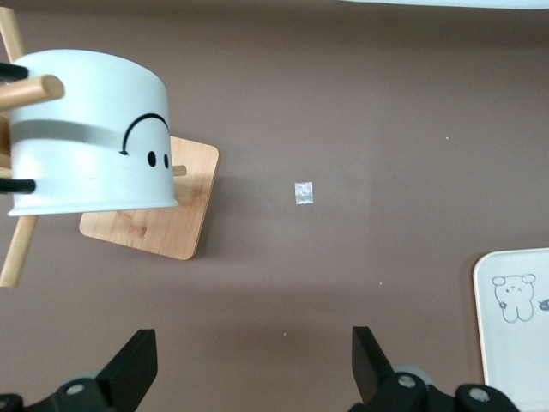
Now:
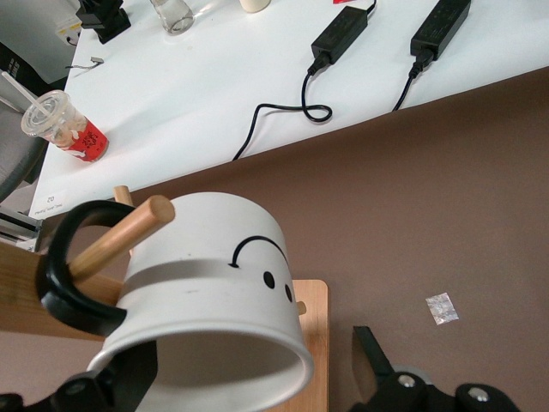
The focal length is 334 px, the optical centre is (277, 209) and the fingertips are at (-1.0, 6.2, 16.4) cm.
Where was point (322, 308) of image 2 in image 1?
[210, 171]
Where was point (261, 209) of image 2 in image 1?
[156, 81]
